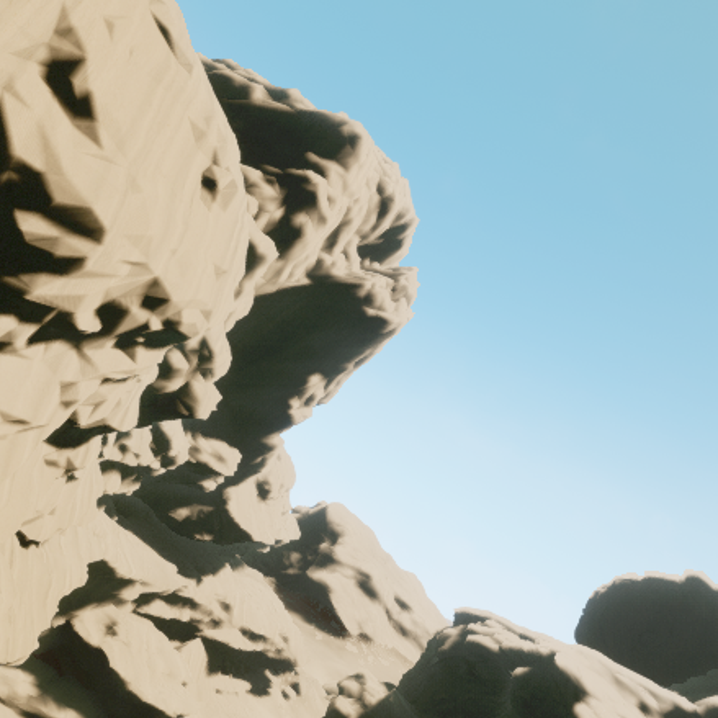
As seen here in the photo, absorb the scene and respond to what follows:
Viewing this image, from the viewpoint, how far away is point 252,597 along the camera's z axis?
54506 mm

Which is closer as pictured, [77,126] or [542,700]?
[77,126]

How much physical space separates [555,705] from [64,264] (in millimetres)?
38008

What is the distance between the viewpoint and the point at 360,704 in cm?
4124

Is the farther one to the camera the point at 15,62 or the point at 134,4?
the point at 134,4

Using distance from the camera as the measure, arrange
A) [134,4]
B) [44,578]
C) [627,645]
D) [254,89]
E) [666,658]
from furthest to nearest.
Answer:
[627,645], [666,658], [254,89], [44,578], [134,4]

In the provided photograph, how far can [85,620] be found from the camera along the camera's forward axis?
33425mm

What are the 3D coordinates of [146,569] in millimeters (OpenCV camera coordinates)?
(-15661, 15340, 36564)

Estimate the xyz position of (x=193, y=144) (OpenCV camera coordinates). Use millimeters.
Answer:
(-5227, -6664, 15899)

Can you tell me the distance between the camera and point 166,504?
47.7 m

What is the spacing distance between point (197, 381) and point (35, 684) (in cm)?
2215

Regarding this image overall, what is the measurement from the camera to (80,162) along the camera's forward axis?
11641mm

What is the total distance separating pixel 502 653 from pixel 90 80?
1807 inches

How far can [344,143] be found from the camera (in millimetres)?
36338

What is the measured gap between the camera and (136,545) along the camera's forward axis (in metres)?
38.7

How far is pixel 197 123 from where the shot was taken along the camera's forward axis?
15962mm

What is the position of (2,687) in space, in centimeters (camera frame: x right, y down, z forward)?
(-2110, 1934, 2866)

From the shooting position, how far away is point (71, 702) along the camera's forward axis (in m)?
30.1

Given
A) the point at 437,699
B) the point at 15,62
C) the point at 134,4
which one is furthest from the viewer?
the point at 437,699

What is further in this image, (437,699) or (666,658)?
(666,658)

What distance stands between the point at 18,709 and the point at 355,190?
3942 cm

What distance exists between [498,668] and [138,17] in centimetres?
4847

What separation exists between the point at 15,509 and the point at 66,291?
19.0 feet
